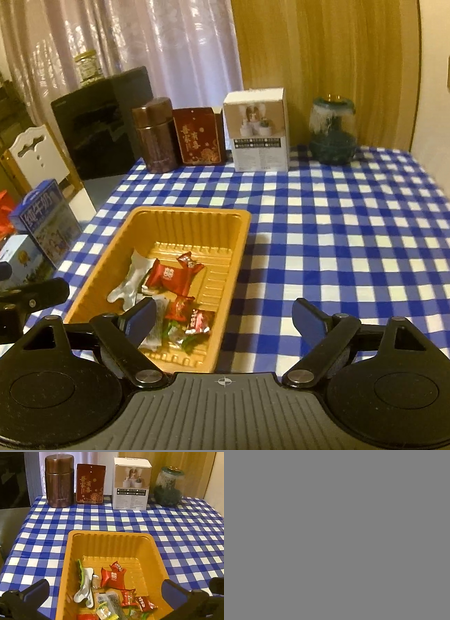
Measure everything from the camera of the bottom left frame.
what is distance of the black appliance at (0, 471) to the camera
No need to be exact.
68 centimeters

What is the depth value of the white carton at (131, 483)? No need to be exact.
60 centimeters

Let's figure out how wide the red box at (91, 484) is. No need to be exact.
11 centimeters

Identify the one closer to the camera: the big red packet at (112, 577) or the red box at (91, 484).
the big red packet

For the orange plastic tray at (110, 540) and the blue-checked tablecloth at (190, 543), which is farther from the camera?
the blue-checked tablecloth

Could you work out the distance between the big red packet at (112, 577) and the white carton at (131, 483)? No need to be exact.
38 centimeters

